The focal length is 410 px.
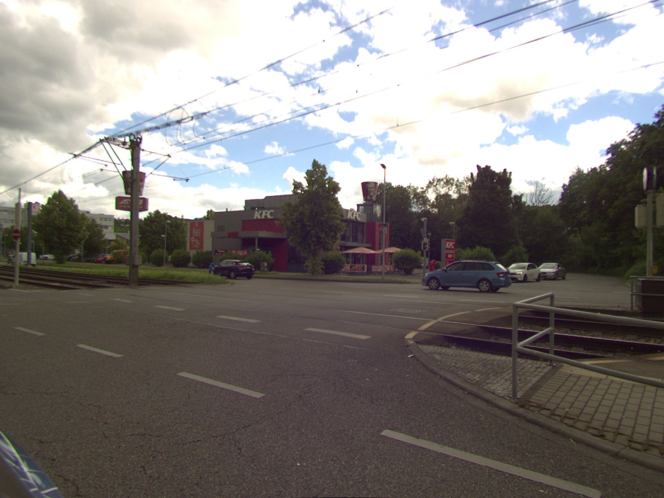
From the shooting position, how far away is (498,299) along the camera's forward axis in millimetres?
14342

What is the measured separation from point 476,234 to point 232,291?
40708 mm

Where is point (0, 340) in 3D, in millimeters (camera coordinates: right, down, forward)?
(-6107, 1633, 7817)

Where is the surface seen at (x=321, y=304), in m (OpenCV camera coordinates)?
(-0.30, 1.63, 12.44)

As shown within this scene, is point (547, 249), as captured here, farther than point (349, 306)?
Yes

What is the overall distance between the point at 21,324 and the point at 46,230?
69.2m

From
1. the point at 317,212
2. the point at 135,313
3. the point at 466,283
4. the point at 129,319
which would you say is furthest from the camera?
the point at 317,212

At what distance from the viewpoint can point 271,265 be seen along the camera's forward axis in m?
45.2

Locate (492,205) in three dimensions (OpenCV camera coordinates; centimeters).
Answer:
(1987, -524, 5055)

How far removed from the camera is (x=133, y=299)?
14.9 metres

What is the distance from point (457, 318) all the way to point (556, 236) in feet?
202

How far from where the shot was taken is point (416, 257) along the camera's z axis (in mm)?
35903

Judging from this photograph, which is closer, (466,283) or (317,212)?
(466,283)

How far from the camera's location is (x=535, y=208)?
69.2 m

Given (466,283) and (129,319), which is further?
(466,283)

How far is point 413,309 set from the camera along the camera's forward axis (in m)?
11.2

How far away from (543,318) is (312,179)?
2536 cm

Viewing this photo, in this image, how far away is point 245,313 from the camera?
10524mm

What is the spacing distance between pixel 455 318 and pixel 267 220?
152 feet

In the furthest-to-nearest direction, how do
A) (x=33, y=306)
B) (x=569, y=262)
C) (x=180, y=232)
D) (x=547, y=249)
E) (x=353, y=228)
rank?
(x=180, y=232) → (x=547, y=249) → (x=569, y=262) → (x=353, y=228) → (x=33, y=306)

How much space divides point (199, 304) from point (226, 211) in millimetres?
50889

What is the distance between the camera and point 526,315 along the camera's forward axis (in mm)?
10307

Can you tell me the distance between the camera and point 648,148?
38.3 m
